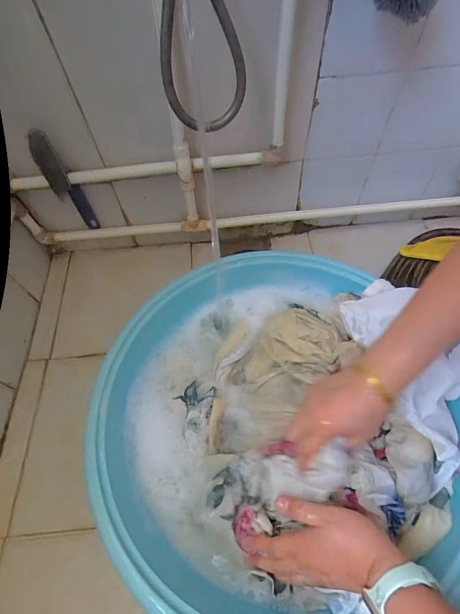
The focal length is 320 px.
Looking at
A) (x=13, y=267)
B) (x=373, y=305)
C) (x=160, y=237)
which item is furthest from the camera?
(x=160, y=237)

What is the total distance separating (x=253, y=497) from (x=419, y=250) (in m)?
0.616

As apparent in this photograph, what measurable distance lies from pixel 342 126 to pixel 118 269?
58.2cm

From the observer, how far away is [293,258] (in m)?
0.575

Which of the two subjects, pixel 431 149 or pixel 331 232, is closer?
pixel 431 149

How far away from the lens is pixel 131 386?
52.4 cm

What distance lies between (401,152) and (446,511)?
0.651 meters

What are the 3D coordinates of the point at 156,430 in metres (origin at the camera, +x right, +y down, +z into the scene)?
(-0.114, 0.191, 0.501)

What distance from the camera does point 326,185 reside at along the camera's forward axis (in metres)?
0.751

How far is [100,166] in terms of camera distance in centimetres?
61.2

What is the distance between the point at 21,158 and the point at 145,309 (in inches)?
14.67

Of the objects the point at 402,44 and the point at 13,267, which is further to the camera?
the point at 13,267

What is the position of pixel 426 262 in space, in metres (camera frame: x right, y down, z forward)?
(0.434, -0.098, 0.715)

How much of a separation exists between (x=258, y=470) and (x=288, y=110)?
2.099 feet

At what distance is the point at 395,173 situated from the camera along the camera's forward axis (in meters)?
0.741

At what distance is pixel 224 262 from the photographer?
22.61 inches

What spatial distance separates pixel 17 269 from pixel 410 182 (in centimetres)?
91.6

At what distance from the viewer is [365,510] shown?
386 mm

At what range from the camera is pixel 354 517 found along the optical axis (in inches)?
13.41

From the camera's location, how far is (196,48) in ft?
1.474

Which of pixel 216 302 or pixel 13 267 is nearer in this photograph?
pixel 216 302

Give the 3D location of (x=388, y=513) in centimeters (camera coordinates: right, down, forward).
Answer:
(18.9, 24.5, 38.6)

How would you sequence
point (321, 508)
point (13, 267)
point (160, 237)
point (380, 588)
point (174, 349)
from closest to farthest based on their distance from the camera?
point (380, 588), point (321, 508), point (174, 349), point (13, 267), point (160, 237)
